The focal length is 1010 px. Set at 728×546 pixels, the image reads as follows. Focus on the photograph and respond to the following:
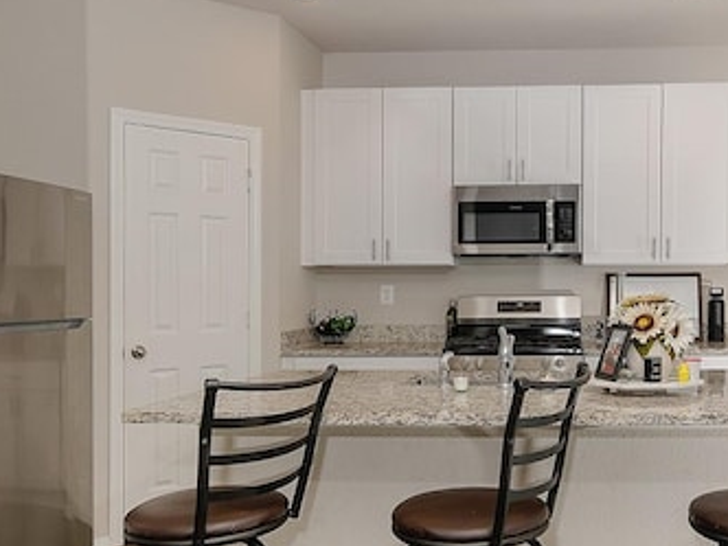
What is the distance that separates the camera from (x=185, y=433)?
4.81 metres

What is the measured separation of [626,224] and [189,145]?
2.40m

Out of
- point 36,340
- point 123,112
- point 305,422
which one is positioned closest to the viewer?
point 305,422

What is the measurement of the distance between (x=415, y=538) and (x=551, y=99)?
3.80m

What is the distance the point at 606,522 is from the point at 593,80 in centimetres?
380

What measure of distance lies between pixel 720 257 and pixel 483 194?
4.33 feet

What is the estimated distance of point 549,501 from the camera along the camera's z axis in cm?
246

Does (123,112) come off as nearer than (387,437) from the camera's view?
No

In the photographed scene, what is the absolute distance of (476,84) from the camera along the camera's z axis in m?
6.07

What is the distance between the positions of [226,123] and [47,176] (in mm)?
957

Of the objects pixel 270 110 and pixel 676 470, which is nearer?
pixel 676 470

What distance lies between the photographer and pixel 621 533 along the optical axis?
2.79 meters

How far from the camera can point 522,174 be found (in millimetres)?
5616

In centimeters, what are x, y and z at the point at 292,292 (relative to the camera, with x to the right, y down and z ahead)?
(-39, 11, 550)

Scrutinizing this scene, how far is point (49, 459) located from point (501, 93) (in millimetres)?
3137

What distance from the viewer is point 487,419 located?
2.39 metres

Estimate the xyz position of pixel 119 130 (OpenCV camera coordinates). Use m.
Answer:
(-1.11, -0.65, 4.55)

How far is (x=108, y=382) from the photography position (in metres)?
4.46

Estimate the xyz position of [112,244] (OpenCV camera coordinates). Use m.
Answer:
(-1.13, -0.13, 4.50)

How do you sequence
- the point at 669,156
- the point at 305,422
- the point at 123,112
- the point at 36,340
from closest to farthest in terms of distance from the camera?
the point at 305,422, the point at 36,340, the point at 123,112, the point at 669,156

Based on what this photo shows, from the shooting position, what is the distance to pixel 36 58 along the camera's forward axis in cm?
448

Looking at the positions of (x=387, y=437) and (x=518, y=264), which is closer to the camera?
(x=387, y=437)

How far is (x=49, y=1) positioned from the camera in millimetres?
4470
